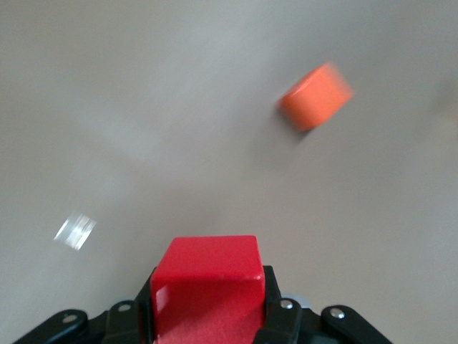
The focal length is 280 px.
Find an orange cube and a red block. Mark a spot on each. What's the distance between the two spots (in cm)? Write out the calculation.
Orange cube: pixel (315, 98), depth ≈ 31.5 cm
Red block: pixel (209, 282), depth ≈ 12.0 cm
Difference in the image plane ≈ 17.1 cm
Depth difference = 31.5 - 12.0 = 19.5 cm
Distance = √(difference in the image plane² + depth difference²) = √(17.1² + 19.5²) = 25.9 cm
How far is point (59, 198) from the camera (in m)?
0.307
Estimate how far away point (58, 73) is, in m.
0.298
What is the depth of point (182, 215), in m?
0.336
